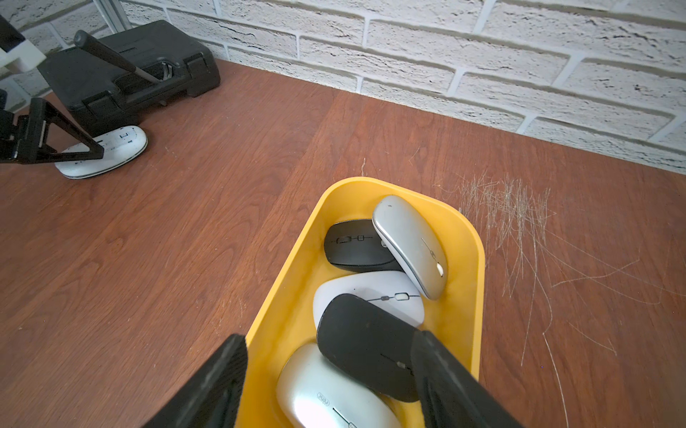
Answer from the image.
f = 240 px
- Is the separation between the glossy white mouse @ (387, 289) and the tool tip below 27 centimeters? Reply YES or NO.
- YES.
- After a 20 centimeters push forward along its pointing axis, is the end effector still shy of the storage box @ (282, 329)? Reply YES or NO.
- NO.
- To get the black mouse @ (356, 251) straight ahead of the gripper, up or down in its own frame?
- Down.
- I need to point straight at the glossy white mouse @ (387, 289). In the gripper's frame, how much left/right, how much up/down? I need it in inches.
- Right: 2.2 inches, down: 3.4 inches.
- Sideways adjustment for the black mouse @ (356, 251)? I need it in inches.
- Right: 1.0 inches.
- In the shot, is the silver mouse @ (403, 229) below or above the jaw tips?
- Above.
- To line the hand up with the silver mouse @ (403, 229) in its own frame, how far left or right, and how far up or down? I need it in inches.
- Right: 2.8 inches, down: 1.4 inches.
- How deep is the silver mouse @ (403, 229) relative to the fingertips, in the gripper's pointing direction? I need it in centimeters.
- 14.3 centimeters.
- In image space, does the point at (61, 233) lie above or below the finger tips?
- Above.
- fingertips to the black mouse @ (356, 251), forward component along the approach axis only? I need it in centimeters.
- 15.5 centimeters.
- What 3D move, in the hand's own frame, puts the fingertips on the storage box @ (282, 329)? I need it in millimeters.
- Left: 49 millimeters, down: 115 millimeters, forward: 100 millimeters.
